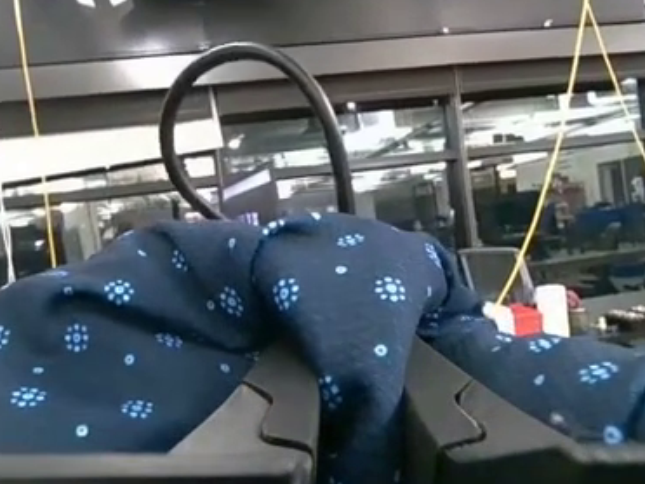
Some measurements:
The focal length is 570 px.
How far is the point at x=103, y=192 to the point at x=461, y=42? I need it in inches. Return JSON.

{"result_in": 100.3}

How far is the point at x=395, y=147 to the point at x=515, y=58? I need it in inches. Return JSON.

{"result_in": 38.6}

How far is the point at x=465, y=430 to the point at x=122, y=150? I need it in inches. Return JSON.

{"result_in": 151.6}

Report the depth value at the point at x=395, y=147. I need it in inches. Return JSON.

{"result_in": 148.9}

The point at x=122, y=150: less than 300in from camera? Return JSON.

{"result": true}

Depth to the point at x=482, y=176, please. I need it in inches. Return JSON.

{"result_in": 151.6}

